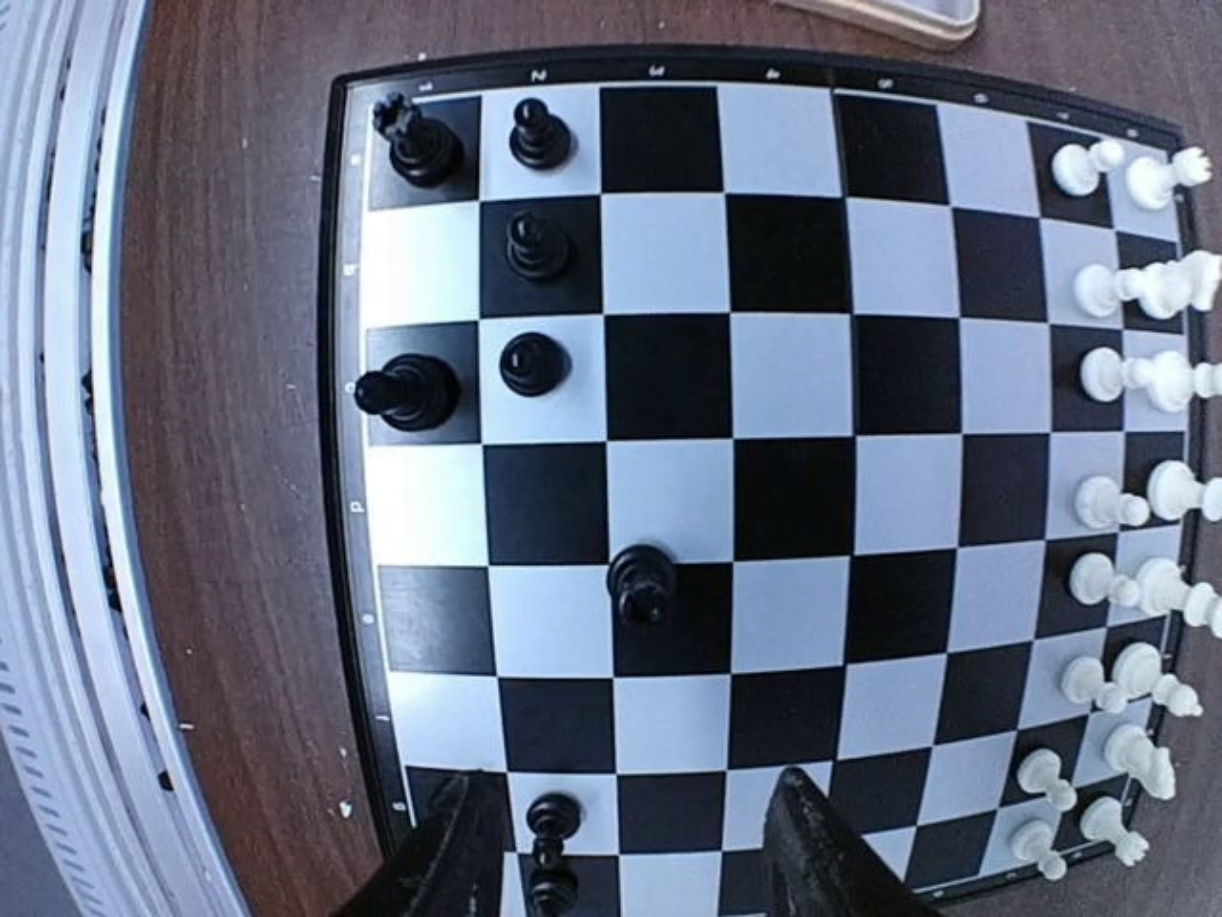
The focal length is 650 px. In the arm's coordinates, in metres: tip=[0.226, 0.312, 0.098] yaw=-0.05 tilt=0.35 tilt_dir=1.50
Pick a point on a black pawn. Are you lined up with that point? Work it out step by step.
Black pawn: at (541, 142)
Going straight down, the gripper lands at: (628, 644)
Error right in the picture ≈ -0.019 m
Error up in the picture ≈ 0.128 m
Picture right, in the arm's axes = (cos(yaw), sin(yaw)) = (cos(-0.05), sin(-0.05)) = (0.999, -0.050)
Picture up, in the arm's axes = (-sin(yaw), cos(yaw)) = (0.050, 0.999)
Move = error right · picture right + error up · picture up = -0.019 · (0.999, -0.050) + 0.128 · (0.050, 0.999) = (-0.013, 0.129) m
Target = tip + move = (0.226, 0.312) + (-0.013, 0.129) = (0.213, 0.441) m
Distance to move = √((-0.013)² + 0.129²) = 0.130 m
Lined up (within 0.02 m)? 0.130 ≥ 0.02, so no
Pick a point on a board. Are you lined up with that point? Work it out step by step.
Board: at (812, 314)
Going straight down, the gripper lands at: (628, 644)
Error right in the picture ≈ 0.049 m
Error up in the picture ≈ 0.085 m
Picture right, in the arm's axes = (cos(yaw), sin(yaw)) = (cos(-0.05), sin(-0.05)) = (0.999, -0.050)
Picture up, in the arm's axes = (-sin(yaw), cos(yaw)) = (0.050, 0.999)
Move = error right · picture right + error up · picture up = 0.049 · (0.999, -0.050) + 0.085 · (0.050, 0.999) = (0.053, 0.082) m
Target = tip + move = (0.226, 0.312) + (0.053, 0.082) = (0.279, 0.394) m
Distance to move = √(0.053² + 0.082²) = 0.098 m
Lined up (within 0.02 m)? 0.098 ≥ 0.02, so no
